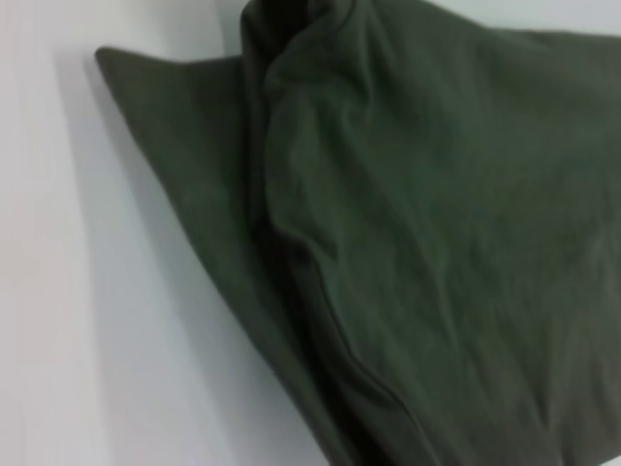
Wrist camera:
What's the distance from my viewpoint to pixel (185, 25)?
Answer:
~27.6 cm
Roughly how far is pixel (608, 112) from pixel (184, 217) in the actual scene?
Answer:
~30.3 cm
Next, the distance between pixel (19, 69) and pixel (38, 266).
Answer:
~8.0 cm
